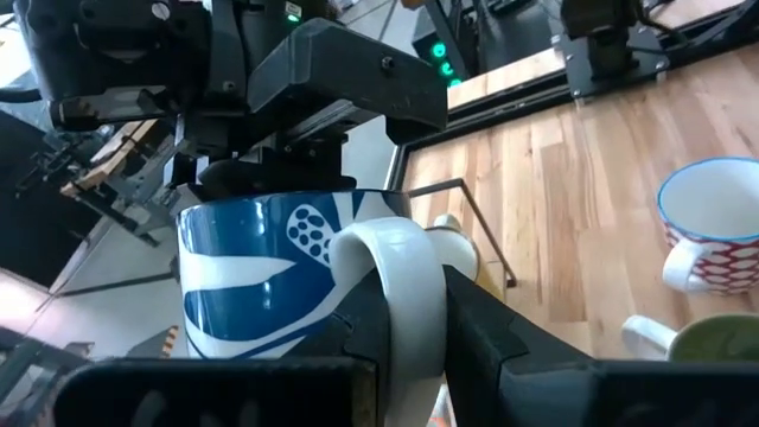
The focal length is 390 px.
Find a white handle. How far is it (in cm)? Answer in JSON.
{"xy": [386, 242], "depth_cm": 8.7}
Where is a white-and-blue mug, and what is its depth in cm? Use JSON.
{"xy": [280, 250], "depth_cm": 10.4}
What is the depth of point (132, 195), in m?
3.349
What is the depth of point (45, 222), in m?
3.820
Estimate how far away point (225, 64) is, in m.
0.147
